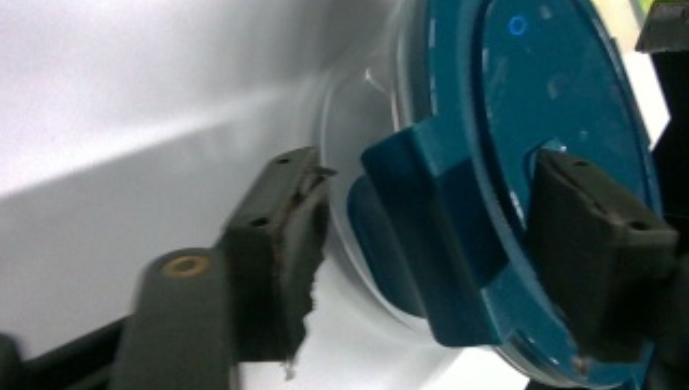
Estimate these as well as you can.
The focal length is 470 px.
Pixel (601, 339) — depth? approx. 2.9 in
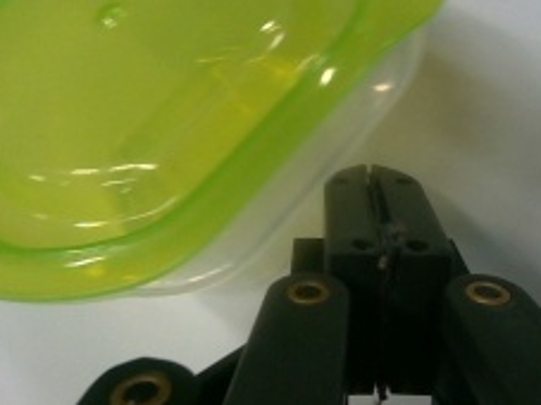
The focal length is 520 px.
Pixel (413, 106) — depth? approx. 5.1 in
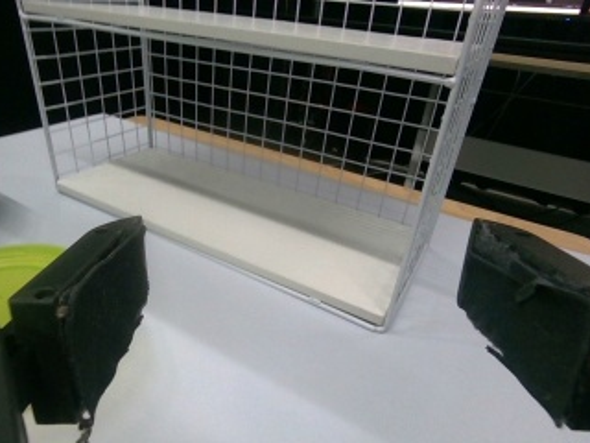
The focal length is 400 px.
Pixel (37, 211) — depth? approx. 16.0 in
